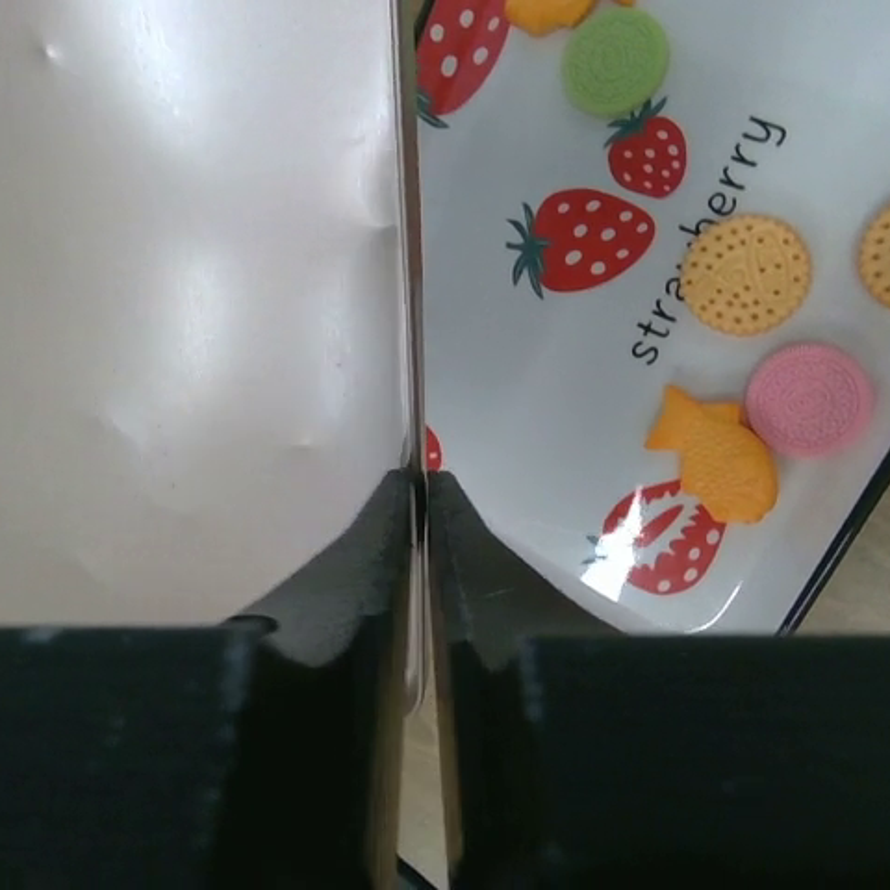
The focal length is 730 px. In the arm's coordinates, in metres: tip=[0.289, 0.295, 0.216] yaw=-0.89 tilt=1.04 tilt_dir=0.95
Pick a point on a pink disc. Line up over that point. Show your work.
Pink disc: pixel (811, 397)
Going straight down, the gripper lands at: (597, 522)
Gap right in the picture ≈ 0.087 m
Gap up in the picture ≈ 0.048 m
Picture right, in the arm's axes = (cos(yaw), sin(yaw)) = (cos(-0.89), sin(-0.89)) = (0.629, -0.777)
Picture up, in the arm's axes = (-sin(yaw), cos(yaw)) = (0.777, 0.629)
Move = gap right × picture right + gap up × picture up = 0.087 × (0.629, -0.777) + 0.048 × (0.777, 0.629) = (0.092, -0.037) m
Target = tip + move = (0.289, 0.295) + (0.092, -0.037) = (0.381, 0.258) m
Distance to move = √(0.092² + (-0.037)²) = 0.099 m
Already lined up (within 0.02 m)? 0.099 ≥ 0.02, so no
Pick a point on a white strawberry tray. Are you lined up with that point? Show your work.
White strawberry tray: pixel (803, 112)
Going straight down, the gripper lands at: (597, 522)
Gap right in the picture ≈ 0.089 m
Gap up in the picture ≈ 0.162 m
Picture right, in the arm's axes = (cos(yaw), sin(yaw)) = (cos(-0.89), sin(-0.89)) = (0.629, -0.777)
Picture up, in the arm's axes = (-sin(yaw), cos(yaw)) = (0.777, 0.629)
Move = gap right × picture right + gap up × picture up = 0.089 × (0.629, -0.777) + 0.162 × (0.777, 0.629) = (0.182, 0.033) m
Target = tip + move = (0.289, 0.295) + (0.182, 0.033) = (0.471, 0.328) m
Distance to move = √(0.182² + 0.033²) = 0.185 m
Lined up (within 0.02 m)? 0.185 ≥ 0.02, so no
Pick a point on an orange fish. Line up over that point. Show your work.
Orange fish: pixel (729, 468)
Going straight down, the gripper lands at: (597, 522)
Gap right in the picture ≈ 0.056 m
Gap up in the picture ≈ 0.022 m
Picture right, in the arm's axes = (cos(yaw), sin(yaw)) = (cos(-0.89), sin(-0.89)) = (0.629, -0.777)
Picture up, in the arm's axes = (-sin(yaw), cos(yaw)) = (0.777, 0.629)
Move = gap right × picture right + gap up × picture up = 0.056 × (0.629, -0.777) + 0.022 × (0.777, 0.629) = (0.052, -0.030) m
Target = tip + move = (0.289, 0.295) + (0.052, -0.030) = (0.341, 0.265) m
Distance to move = √(0.052² + (-0.030)²) = 0.060 m
Already lined up (within 0.02 m)? 0.060 ≥ 0.02, so no
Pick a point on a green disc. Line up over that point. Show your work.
Green disc: pixel (618, 54)
Going straight down, the gripper lands at: (597, 522)
Gap right in the picture ≈ 0.020 m
Gap up in the picture ≈ 0.200 m
Picture right, in the arm's axes = (cos(yaw), sin(yaw)) = (cos(-0.89), sin(-0.89)) = (0.629, -0.777)
Picture up, in the arm's axes = (-sin(yaw), cos(yaw)) = (0.777, 0.629)
Move = gap right × picture right + gap up × picture up = 0.020 × (0.629, -0.777) + 0.200 × (0.777, 0.629) = (0.168, 0.110) m
Target = tip + move = (0.289, 0.295) + (0.168, 0.110) = (0.457, 0.405) m
Distance to move = √(0.168² + 0.110²) = 0.201 m
Already lined up (within 0.02 m)? 0.201 ≥ 0.02, so no
